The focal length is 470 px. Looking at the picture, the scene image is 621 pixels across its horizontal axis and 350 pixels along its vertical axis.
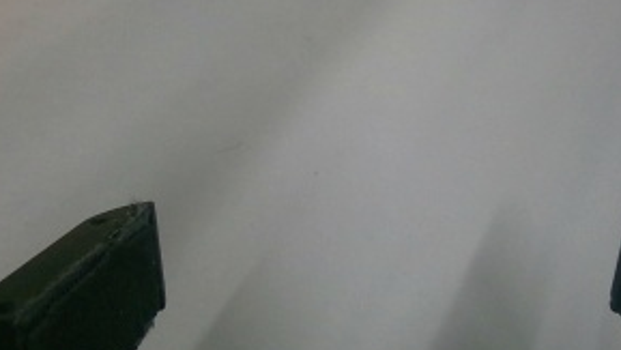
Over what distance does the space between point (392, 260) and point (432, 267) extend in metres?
0.012

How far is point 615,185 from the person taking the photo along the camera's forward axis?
14.7 centimetres

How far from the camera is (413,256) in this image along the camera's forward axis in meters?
0.132

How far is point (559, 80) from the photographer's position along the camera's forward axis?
17.1 centimetres

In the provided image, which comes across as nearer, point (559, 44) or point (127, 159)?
point (127, 159)

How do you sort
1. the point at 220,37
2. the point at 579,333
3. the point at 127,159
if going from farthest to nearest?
the point at 220,37 → the point at 127,159 → the point at 579,333

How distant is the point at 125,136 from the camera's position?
0.491 ft

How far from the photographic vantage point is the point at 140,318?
0.084m

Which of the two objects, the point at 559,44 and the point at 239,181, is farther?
the point at 559,44

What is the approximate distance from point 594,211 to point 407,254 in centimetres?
6.4

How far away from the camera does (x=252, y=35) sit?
6.88 inches

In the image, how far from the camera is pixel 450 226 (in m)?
0.137

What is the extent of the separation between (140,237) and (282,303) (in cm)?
5.2

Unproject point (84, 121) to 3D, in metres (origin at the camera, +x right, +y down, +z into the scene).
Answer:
(-0.070, -0.017, 0.152)

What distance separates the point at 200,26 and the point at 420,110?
0.086 metres

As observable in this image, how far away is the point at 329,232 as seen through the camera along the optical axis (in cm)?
13.5

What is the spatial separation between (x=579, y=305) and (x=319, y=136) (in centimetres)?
9.3

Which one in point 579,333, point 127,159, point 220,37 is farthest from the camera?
point 220,37

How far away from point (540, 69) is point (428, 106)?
5.1 centimetres

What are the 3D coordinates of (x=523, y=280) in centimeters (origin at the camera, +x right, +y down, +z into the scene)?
(6.1, 3.0, 12.9)

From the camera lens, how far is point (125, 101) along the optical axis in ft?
0.513

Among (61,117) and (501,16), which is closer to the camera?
(61,117)

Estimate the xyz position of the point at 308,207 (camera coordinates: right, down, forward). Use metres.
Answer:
(0.000, 0.010, 0.139)
